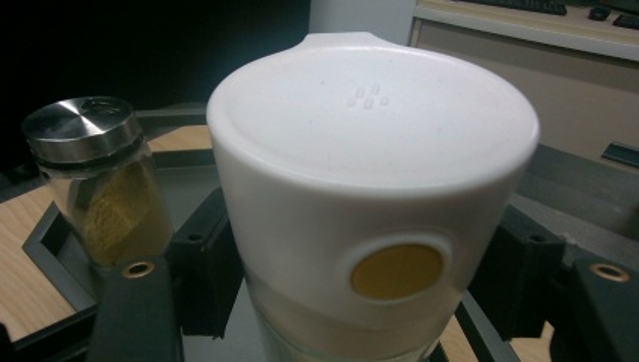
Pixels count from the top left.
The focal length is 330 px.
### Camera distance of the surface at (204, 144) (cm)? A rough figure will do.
About 56cm

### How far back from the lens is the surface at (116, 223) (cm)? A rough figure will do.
About 19cm

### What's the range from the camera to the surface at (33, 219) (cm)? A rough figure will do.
About 40cm

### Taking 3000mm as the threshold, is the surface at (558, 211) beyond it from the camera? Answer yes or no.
No

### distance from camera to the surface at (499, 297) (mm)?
About 72mm

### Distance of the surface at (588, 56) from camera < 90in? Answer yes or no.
Yes

